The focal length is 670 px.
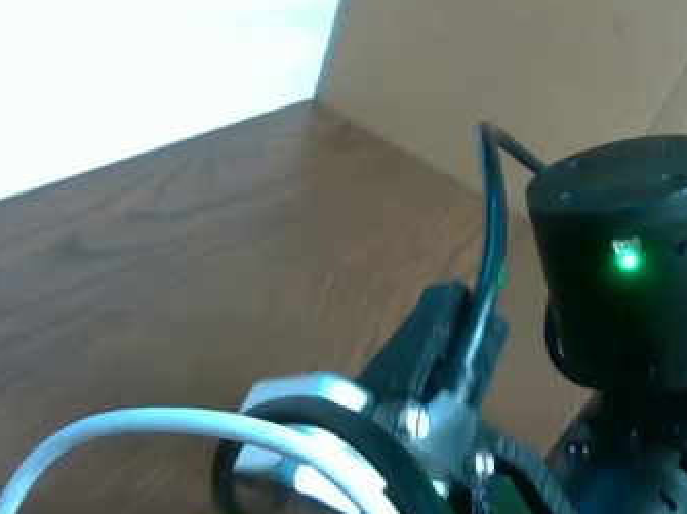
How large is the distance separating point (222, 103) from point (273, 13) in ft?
0.372

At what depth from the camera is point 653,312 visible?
16.1 cm

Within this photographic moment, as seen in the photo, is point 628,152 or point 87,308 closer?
point 628,152

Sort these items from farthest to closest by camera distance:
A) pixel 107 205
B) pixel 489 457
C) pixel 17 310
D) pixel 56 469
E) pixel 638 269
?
pixel 107 205, pixel 17 310, pixel 56 469, pixel 638 269, pixel 489 457

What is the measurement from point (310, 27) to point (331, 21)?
0.048 meters

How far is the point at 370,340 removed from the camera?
0.565 m

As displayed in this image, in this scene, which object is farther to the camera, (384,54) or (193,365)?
(384,54)

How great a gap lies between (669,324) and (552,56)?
0.671 m

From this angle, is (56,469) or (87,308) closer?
(56,469)

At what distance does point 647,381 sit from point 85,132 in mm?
558

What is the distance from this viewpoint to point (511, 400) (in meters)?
0.552

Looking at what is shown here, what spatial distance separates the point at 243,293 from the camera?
0.570 m

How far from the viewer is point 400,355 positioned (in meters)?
0.142

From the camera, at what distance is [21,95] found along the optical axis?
21.53 inches

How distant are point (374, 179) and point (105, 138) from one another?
299 millimetres

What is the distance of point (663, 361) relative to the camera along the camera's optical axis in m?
0.166

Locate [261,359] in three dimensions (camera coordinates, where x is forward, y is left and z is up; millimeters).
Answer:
(513, 59, -77)

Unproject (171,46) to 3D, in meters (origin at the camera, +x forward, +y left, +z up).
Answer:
(0.654, 0.155, 0.194)

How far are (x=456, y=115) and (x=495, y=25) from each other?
0.397 feet

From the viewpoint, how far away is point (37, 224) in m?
0.569

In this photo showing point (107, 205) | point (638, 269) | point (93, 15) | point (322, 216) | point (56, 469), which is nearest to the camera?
point (638, 269)

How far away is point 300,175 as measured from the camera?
76.2cm

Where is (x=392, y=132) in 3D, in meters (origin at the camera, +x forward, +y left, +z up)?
(0.903, -0.069, 0.167)
